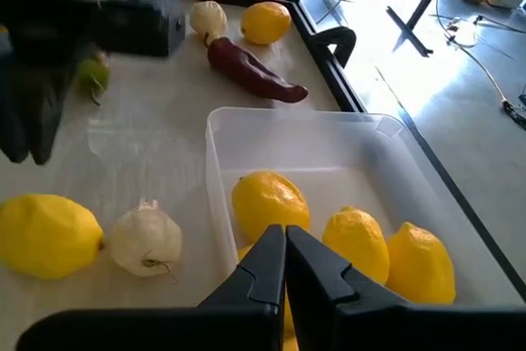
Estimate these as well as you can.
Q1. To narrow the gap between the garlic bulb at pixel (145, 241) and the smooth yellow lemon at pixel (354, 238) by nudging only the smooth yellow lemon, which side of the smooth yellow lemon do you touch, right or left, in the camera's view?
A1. right

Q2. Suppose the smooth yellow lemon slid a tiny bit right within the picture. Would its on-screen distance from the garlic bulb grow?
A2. yes

